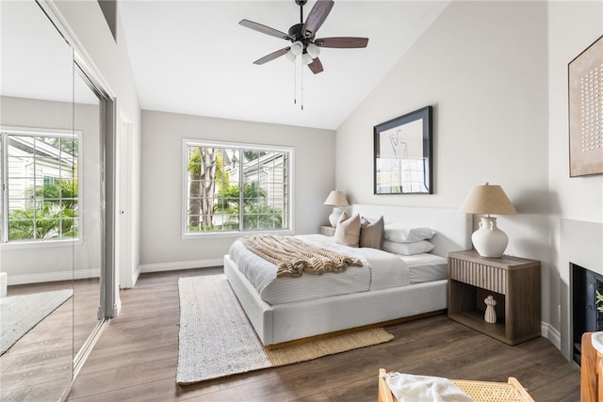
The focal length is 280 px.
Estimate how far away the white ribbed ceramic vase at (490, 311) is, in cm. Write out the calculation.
Opposite edges: (490, 295), (490, 323)
Physical size: about 25.6 cm
Apparent size = 323 - 295 = 28 px
Distance from the camera = focal length * physical size / apparent size = 280 * 25.6 / 28 = 256.0 cm
